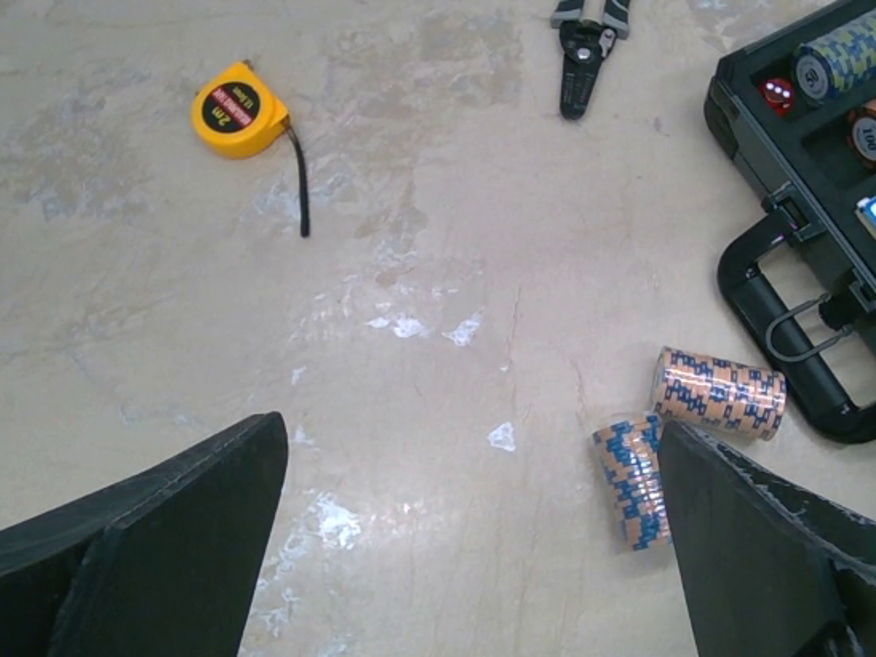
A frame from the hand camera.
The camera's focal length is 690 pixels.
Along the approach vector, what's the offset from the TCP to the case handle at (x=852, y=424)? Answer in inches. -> 5.2 inches
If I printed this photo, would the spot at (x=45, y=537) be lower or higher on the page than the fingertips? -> lower
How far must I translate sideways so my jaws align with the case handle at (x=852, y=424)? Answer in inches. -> right: 8.0 inches
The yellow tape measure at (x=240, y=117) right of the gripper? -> no
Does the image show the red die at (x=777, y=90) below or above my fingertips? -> above
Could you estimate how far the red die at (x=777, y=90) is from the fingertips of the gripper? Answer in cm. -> 36.1 centimeters
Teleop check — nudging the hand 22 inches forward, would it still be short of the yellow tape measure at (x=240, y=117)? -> no
